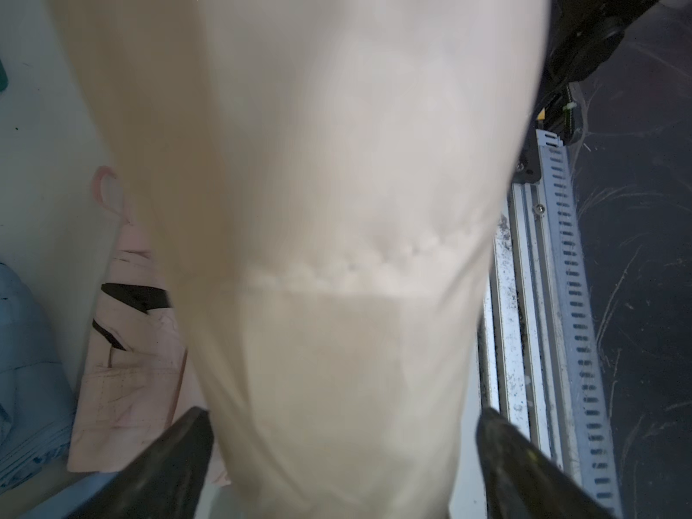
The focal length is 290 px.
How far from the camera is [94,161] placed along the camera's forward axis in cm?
25.4

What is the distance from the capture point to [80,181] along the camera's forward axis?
0.814 ft

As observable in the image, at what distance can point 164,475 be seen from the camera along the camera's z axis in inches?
2.97

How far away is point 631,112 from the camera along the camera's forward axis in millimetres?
396

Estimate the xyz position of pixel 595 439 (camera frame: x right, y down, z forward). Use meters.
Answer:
(0.240, 0.162, 0.281)

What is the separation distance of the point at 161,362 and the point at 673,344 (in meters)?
0.502

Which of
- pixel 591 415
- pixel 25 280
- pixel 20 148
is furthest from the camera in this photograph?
pixel 591 415

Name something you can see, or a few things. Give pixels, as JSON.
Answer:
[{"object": "beige sleeve", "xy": [312, 179]}]

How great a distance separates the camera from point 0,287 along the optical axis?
193 millimetres

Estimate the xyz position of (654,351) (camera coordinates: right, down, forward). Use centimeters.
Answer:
(33.2, 9.3, 31.6)

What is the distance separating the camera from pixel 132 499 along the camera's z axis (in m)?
0.065

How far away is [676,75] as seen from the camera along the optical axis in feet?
1.417

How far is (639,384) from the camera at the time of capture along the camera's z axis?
303 mm

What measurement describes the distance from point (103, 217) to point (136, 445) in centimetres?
17.5

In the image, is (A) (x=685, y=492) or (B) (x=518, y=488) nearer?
(B) (x=518, y=488)

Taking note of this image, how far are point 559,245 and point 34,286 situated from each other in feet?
1.615

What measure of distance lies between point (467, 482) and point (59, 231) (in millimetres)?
401

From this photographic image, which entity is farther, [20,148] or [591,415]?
[591,415]
